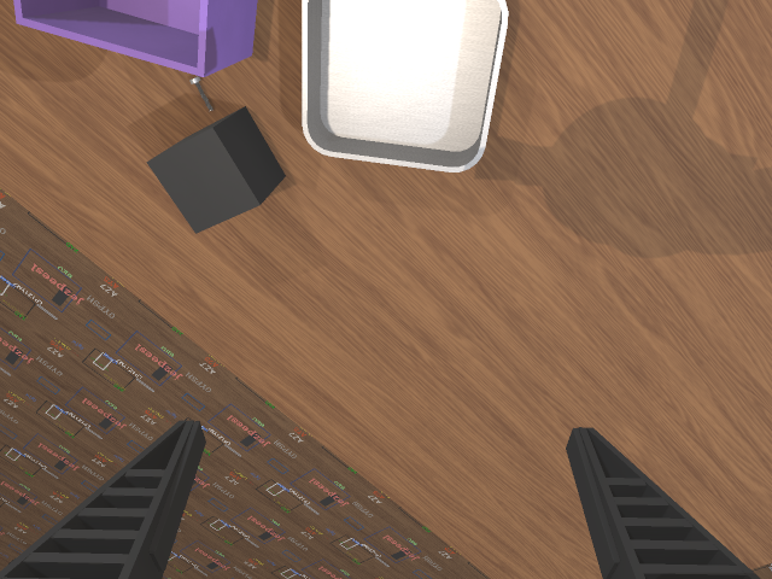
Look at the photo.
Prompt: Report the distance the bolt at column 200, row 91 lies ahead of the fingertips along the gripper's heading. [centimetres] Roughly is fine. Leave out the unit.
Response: 34

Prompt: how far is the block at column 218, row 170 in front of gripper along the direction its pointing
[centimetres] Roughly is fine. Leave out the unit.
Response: 27

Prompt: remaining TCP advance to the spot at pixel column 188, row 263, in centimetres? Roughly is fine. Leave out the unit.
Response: 33

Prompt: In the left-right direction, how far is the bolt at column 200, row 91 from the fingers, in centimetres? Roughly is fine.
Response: 14 left

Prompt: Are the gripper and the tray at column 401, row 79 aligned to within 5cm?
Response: yes

